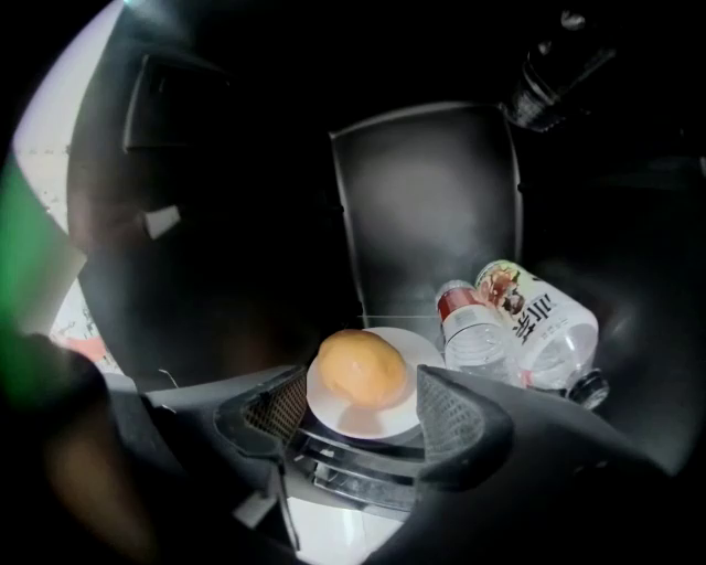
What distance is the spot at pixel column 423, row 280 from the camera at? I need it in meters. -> 0.269 meters.
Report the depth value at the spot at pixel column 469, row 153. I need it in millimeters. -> 185 millimeters.
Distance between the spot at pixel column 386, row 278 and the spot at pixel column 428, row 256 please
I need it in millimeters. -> 80 millimeters.
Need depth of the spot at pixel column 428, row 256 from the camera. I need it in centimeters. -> 25.5 centimeters.
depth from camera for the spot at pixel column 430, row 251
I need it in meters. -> 0.251 meters.
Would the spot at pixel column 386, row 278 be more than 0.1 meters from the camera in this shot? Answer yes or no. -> Yes.
